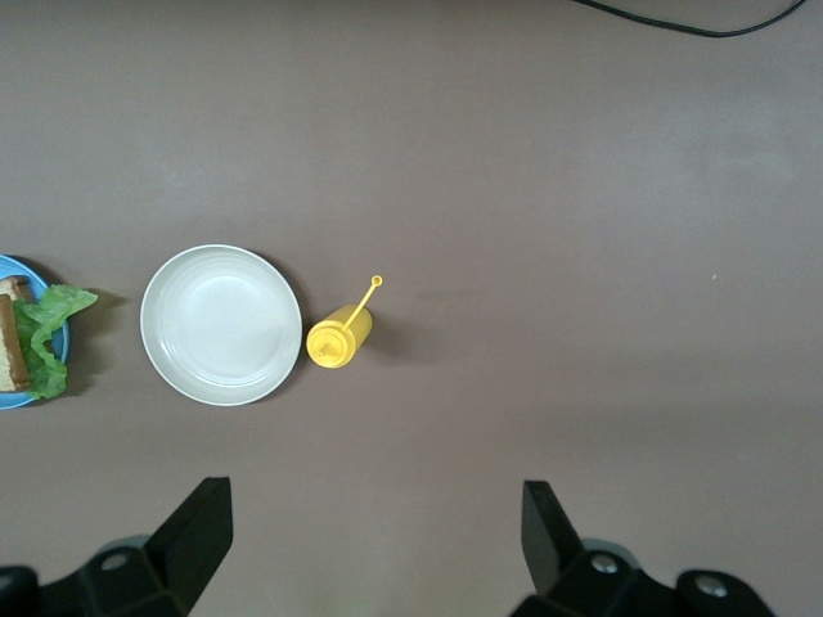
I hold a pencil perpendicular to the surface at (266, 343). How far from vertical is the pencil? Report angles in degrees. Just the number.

5

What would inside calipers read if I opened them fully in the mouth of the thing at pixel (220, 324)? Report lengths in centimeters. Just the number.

18.5

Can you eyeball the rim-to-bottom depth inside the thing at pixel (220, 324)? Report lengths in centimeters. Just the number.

1.8

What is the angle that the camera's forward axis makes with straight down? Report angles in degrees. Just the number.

8

